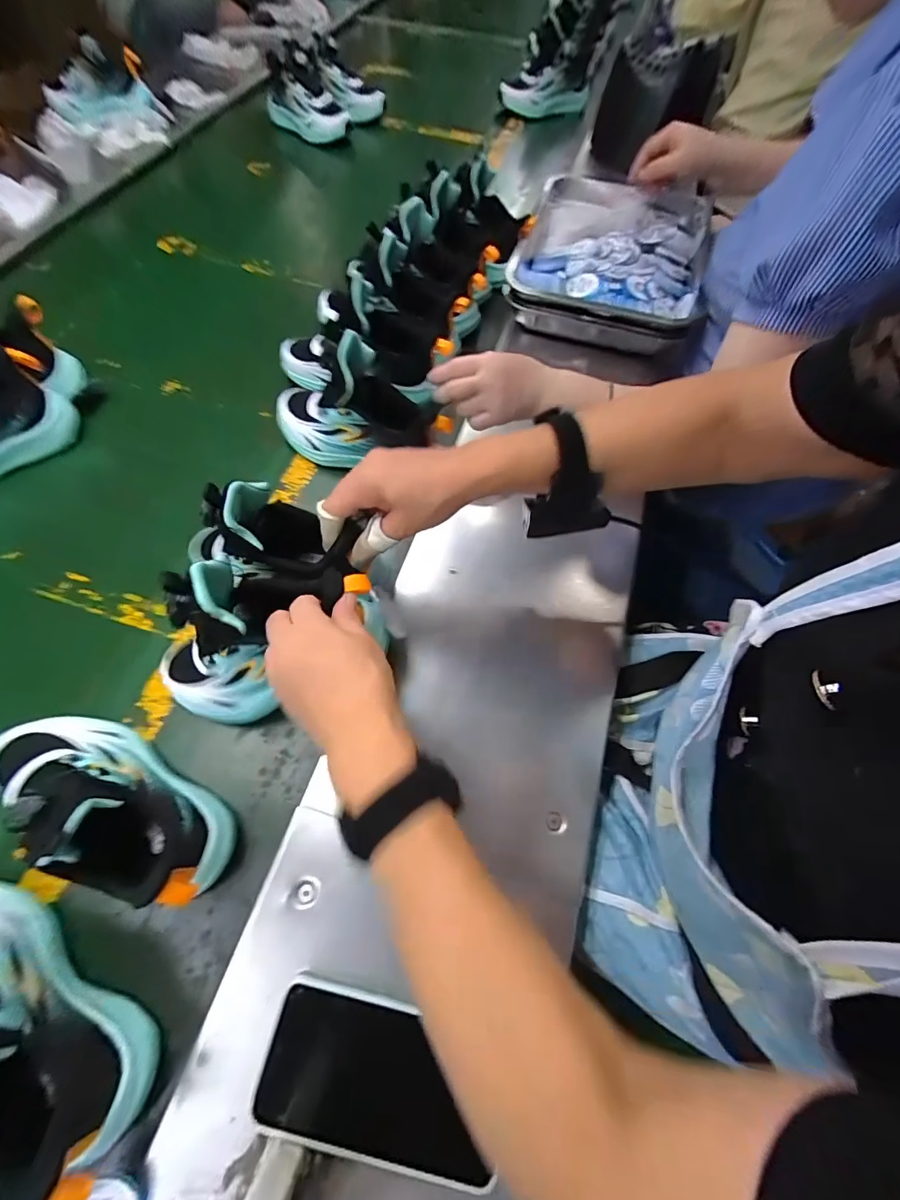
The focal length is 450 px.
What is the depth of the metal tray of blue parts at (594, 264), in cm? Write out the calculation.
Edges: (507, 263), (706, 263)
Real size across the view ~ 28.5 cm
Apparent size = 706 - 507 = 199 px
Depth = focal length * real size / apparent size = 450 * 28.5 / 199 = 64.4 cm
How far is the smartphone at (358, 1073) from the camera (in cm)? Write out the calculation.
Edges: (250, 1112), (495, 1180)
Real size across the view ~ 17.0 cm
Apparent size = sqrt((495 - 250)**2 + (1180 - 1112)**2) = 254 px
Depth = focal length * real size / apparent size = 450 * 17.0 / 254 = 30.1 cm
